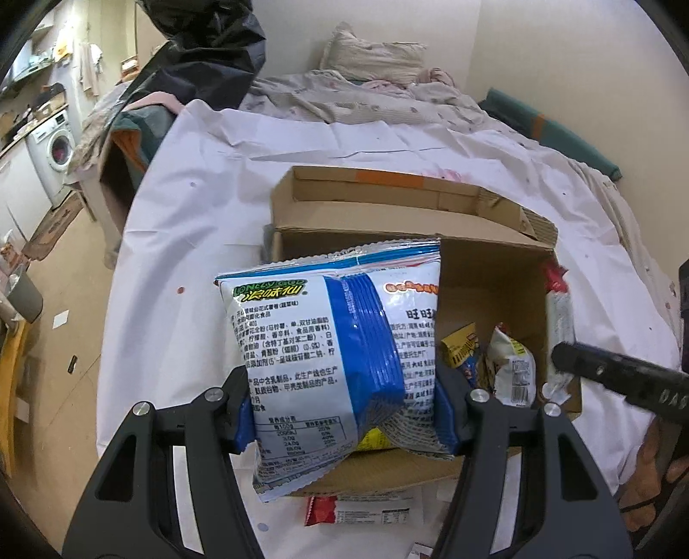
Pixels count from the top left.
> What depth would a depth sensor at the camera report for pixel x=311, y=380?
74 mm
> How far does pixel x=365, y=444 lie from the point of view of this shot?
192 mm
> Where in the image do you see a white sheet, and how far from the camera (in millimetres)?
x=193, y=206, 343 mm
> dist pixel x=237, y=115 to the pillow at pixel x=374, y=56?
1078 mm
